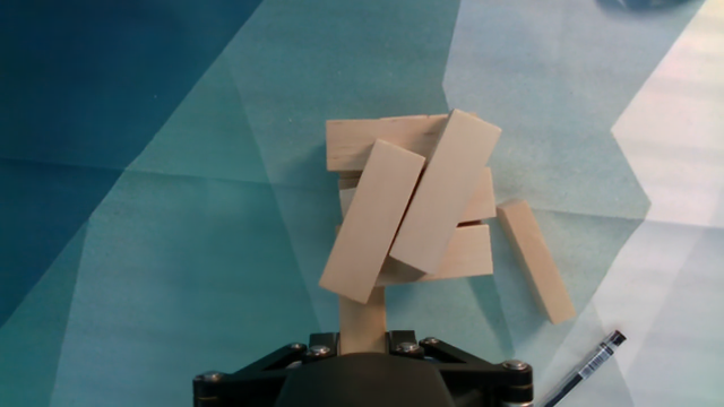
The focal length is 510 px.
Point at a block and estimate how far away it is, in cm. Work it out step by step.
Position in the image: (518, 224)
Endpoints: (509, 202), (563, 320)
Size in the image = √((563 - 509)² + (320 - 202)²) = 130 px
Actual size ≈ 7.8 cm
Distance from the camera = focal length · actual size / size in the image = 510 · 7.8 / 130 = 30.6 cm
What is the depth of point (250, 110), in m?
0.32
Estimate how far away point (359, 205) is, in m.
0.24
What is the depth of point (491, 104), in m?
0.32
